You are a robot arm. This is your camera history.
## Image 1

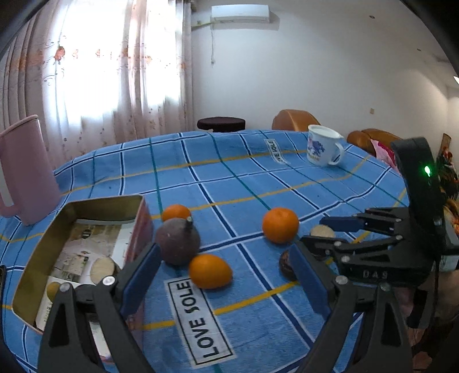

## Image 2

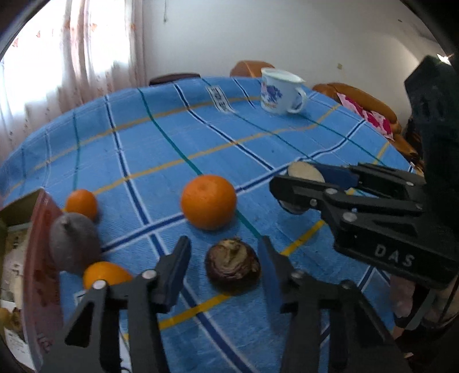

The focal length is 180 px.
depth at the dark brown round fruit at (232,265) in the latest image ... 4 inches
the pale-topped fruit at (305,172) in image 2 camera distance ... 5 inches
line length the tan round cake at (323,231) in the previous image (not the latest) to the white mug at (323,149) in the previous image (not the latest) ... 12 inches
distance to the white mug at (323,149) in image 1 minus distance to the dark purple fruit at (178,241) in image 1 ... 9 inches
